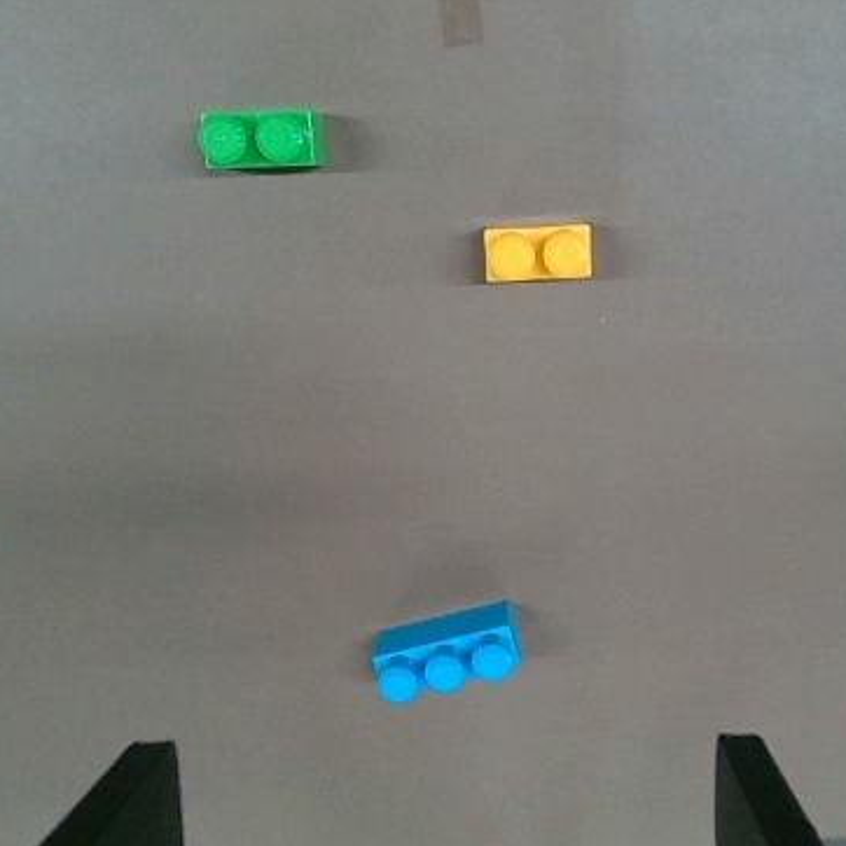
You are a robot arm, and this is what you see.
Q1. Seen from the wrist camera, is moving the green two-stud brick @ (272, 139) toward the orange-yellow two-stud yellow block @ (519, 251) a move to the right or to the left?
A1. Right

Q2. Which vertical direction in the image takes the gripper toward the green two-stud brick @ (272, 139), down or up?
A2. Up

